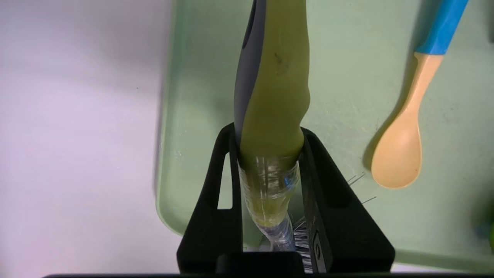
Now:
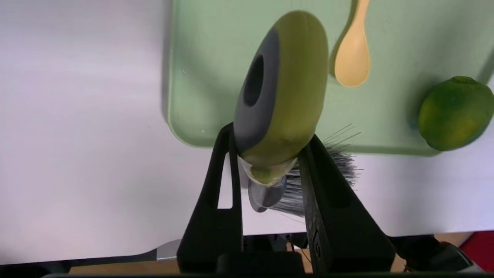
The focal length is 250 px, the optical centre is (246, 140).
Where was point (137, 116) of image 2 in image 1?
[125, 195]
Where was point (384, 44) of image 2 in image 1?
[446, 137]
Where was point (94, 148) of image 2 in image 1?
[78, 222]
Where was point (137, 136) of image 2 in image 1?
[124, 214]
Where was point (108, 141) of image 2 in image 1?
[93, 216]
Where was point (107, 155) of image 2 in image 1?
[91, 229]
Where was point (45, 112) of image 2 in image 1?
[28, 182]
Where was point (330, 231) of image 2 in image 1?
on the gripper
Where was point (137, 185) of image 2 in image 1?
[122, 262]
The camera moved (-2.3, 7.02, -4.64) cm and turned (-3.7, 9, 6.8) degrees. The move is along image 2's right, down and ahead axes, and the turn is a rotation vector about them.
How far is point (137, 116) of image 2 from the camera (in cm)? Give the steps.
In image 1: (125, 195)
Lens distortion: small
Without the rotation = (125, 195) rotated by (3.7, -9, -6.8) degrees = (82, 200)
Disparity in y = 200 - 116 = 84 px
Pixels from centre = 200 - 140 = 60 px
Depth = (focal length * move down - pixels from centre * move ahead) / disparity = (250 * 7.02 - 60 * (-4.64)) / 84 = (1755 - (-278.4)) / 84 = 2033.4 / 84 = 24.2 cm
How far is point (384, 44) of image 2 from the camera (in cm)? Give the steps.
In image 1: (446, 137)
Lens distortion: small
Without the rotation = (446, 137) rotated by (3.7, -9, -6.8) degrees = (387, 103)
Disparity in y = 103 - 44 = 59 px
Pixels from centre = 103 - 140 = -37 px
Depth = (focal length * move down - pixels from centre * move ahead) / disparity = (250 * 7.02 - (-37) * (-4.64)) / 59 = (1755 - 171.68) / 59 = 1583.32 / 59 = 26.8 cm
